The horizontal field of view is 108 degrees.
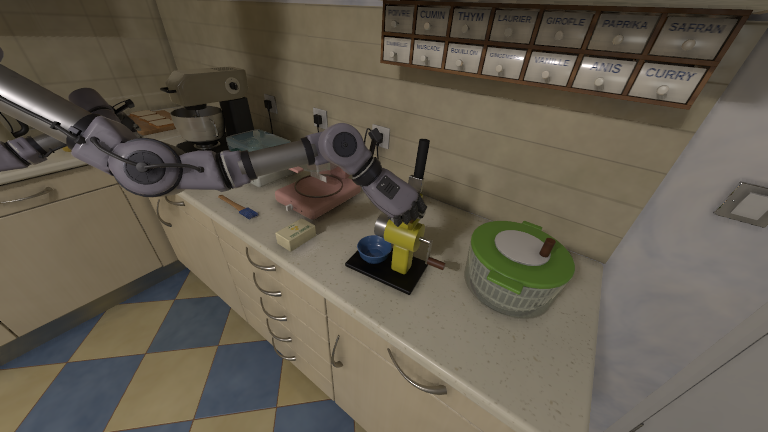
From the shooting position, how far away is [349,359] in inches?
34.71

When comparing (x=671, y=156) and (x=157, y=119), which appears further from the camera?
(x=157, y=119)

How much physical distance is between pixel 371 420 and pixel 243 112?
143.0 centimetres

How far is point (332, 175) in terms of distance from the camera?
1111 millimetres

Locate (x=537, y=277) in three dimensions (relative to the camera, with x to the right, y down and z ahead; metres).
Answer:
(0.323, 0.130, 0.596)

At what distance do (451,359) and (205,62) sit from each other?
198.4 centimetres

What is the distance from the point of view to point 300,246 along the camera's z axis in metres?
0.84

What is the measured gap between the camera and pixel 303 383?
1.36 metres

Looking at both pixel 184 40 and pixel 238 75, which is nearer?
pixel 238 75

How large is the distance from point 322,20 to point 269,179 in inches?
24.94

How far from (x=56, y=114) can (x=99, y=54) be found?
176.3cm

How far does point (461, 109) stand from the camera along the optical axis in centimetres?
90.4

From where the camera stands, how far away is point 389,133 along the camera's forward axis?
43.30 inches

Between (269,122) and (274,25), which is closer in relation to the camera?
(274,25)

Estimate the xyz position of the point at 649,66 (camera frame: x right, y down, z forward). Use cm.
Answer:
(51.0, -28.7, 54.3)

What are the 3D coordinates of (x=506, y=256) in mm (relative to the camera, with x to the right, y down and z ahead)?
(277, 92, 639)

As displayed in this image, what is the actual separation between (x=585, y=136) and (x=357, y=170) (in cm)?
63.5

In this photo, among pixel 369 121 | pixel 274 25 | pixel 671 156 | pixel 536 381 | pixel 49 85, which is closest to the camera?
pixel 536 381

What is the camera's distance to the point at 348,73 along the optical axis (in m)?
1.10

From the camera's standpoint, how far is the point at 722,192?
647 mm

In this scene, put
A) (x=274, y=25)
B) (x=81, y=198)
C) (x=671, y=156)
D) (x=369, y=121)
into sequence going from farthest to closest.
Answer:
(x=81, y=198)
(x=274, y=25)
(x=369, y=121)
(x=671, y=156)

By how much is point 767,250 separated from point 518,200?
0.53 meters

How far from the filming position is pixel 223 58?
1.53 metres
